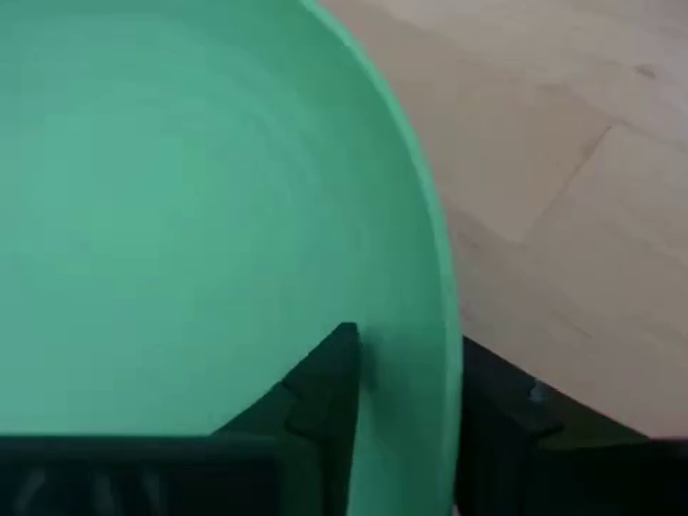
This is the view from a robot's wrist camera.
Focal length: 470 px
pixel (478,136) depth value	13 cm
estimated depth of pixel (88,422)	12 cm
pixel (476,432) depth from viewpoint	7 cm
pixel (80,417) distance from viewpoint	12 cm
pixel (96,37) distance to camera	14 cm
